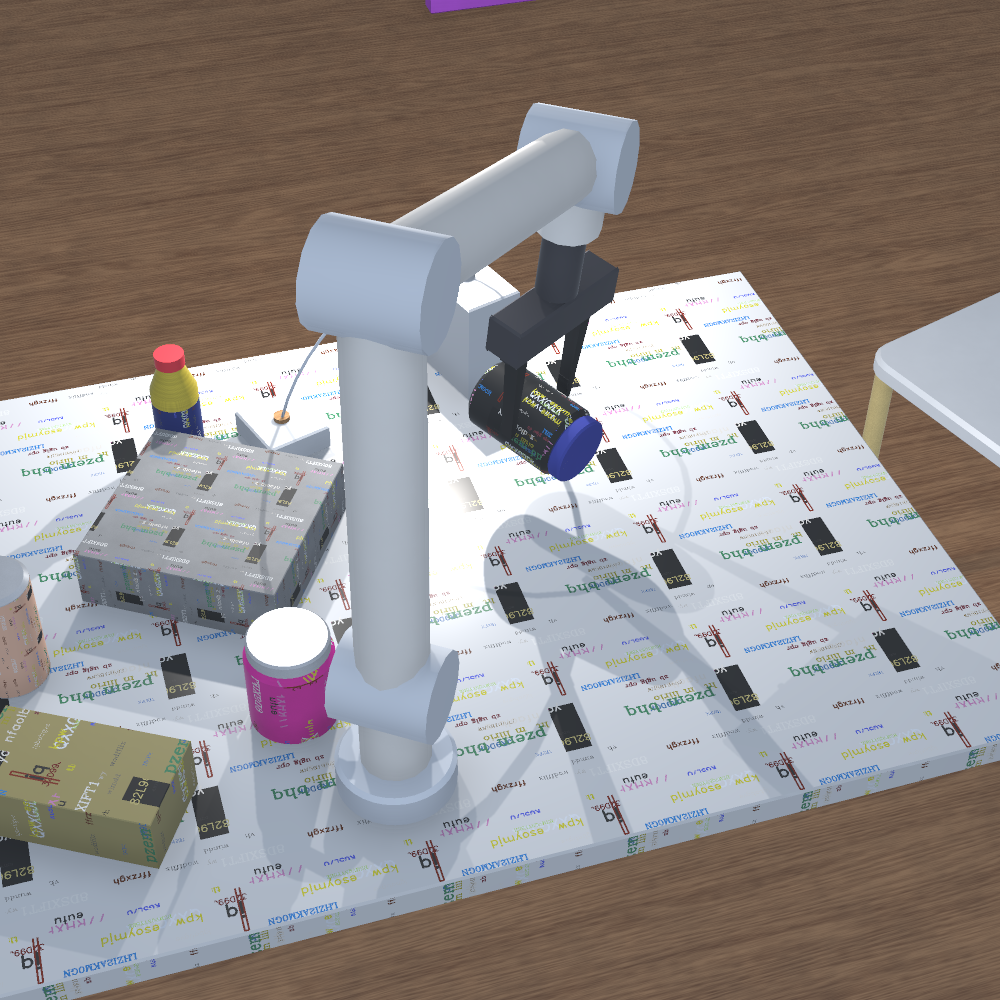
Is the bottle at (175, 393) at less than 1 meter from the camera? nope
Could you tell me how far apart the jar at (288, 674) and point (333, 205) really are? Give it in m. around 2.14 meters
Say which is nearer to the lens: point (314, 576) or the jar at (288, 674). the jar at (288, 674)
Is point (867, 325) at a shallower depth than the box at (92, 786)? nope
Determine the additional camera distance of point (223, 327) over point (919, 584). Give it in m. around 1.47 meters
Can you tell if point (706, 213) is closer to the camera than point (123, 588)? nope
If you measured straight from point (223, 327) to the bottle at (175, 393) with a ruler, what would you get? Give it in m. around 1.46 meters
